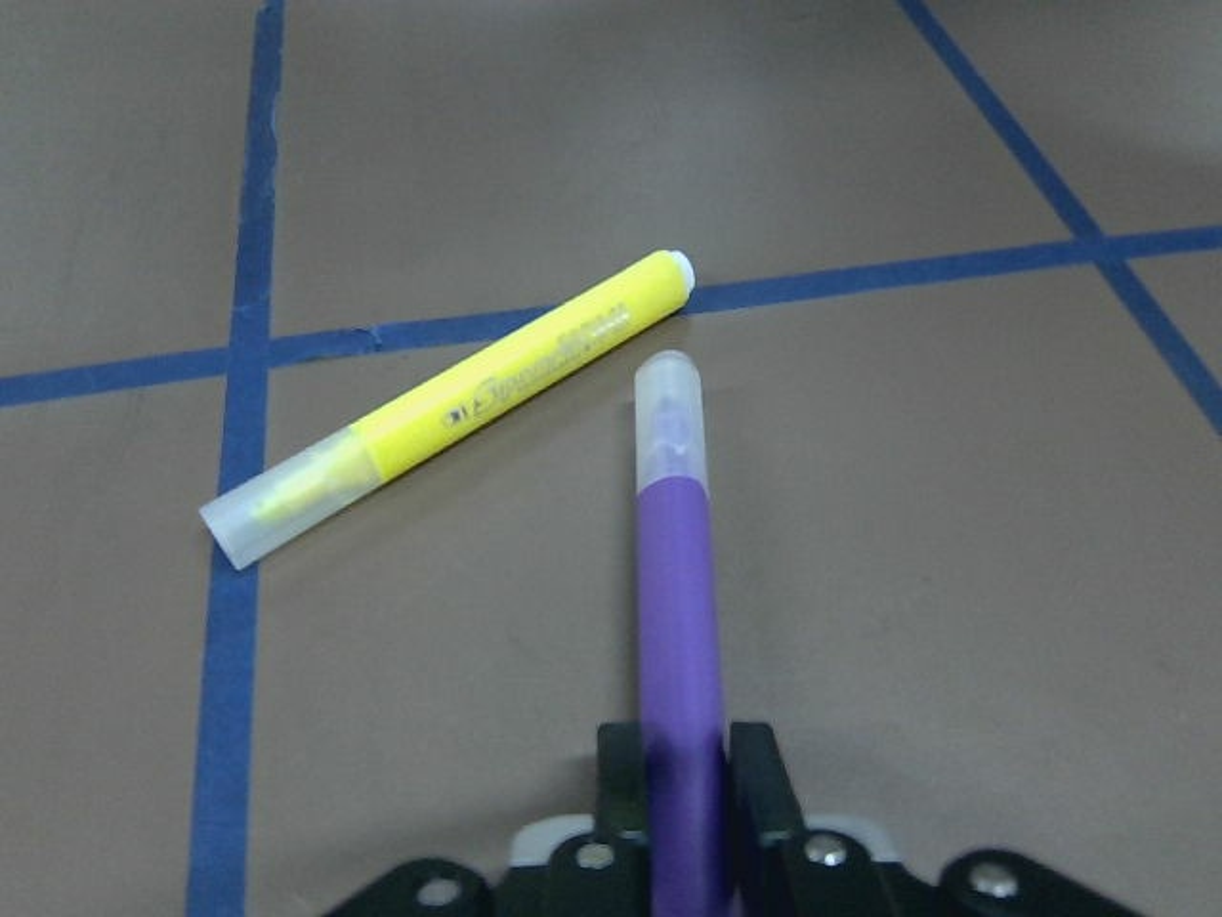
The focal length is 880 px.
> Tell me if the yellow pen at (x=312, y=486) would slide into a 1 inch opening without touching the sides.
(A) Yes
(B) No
(A) Yes
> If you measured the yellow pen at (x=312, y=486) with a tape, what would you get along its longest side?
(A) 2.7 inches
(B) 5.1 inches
(B) 5.1 inches
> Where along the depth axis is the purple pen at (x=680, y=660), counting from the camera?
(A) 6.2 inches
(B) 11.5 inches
(A) 6.2 inches
